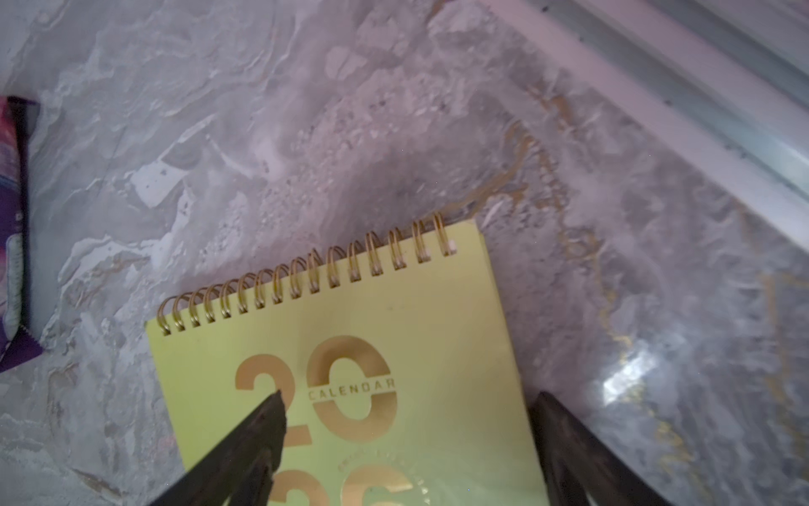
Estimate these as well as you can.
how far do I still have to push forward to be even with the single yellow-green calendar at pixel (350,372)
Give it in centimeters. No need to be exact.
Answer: 1 cm
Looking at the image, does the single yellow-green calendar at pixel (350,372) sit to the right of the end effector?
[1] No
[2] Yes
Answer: 1
